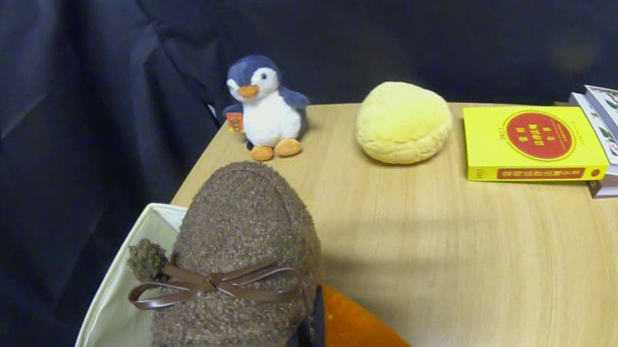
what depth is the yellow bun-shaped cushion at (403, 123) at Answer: Approx. 436 mm.
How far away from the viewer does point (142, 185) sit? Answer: Approx. 914 mm.
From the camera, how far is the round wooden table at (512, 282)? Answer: Approx. 298 mm.
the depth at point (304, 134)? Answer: Approx. 637 mm.
